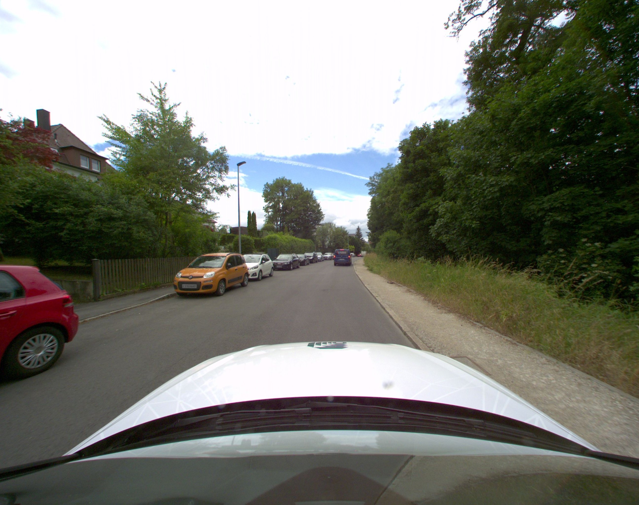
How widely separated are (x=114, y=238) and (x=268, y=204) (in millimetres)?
43484

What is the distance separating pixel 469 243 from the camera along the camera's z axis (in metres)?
10.3

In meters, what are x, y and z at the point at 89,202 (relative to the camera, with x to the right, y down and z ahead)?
(-8.66, -1.78, 8.82)

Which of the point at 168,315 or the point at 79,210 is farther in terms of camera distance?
the point at 79,210

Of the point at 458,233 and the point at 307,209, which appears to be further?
the point at 307,209

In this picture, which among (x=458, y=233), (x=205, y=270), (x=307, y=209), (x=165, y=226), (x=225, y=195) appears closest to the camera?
(x=205, y=270)

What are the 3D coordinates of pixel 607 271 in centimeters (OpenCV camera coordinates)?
(823, 59, 694)

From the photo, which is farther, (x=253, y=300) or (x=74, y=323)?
(x=253, y=300)

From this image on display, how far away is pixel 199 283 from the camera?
7600mm

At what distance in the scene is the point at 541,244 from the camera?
352 inches

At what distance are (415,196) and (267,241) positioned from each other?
59.2 ft

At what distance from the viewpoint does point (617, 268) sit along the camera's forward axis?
21.6 ft

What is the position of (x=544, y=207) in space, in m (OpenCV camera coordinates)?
(7.12, -1.40, 7.71)

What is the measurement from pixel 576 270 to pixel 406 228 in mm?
11184

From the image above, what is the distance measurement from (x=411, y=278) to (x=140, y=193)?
37.4 feet

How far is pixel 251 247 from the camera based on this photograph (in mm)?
22244

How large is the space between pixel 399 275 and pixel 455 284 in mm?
4303

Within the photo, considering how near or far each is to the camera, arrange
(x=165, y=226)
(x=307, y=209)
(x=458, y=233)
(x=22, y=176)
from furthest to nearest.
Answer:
(x=307, y=209)
(x=458, y=233)
(x=165, y=226)
(x=22, y=176)

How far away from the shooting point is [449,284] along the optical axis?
20.2 feet

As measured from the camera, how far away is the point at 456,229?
36.6 feet

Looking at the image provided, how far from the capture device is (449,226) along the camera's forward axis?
11.8 m

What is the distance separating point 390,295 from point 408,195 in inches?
421

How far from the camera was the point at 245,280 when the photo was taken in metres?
11.0
